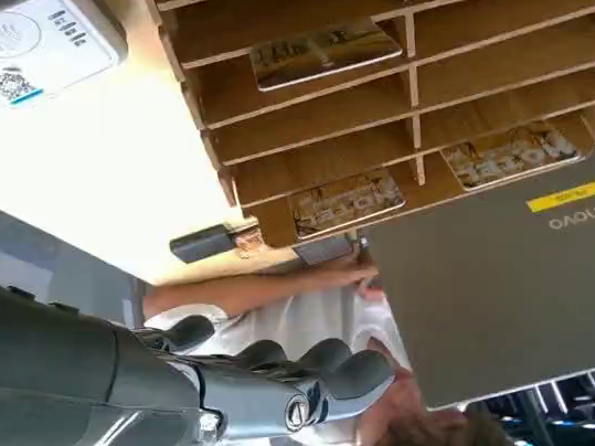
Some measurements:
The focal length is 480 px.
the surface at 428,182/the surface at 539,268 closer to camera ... surface at 428,182
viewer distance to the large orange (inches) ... can't see any large orange
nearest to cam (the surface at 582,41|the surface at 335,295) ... surface at 582,41
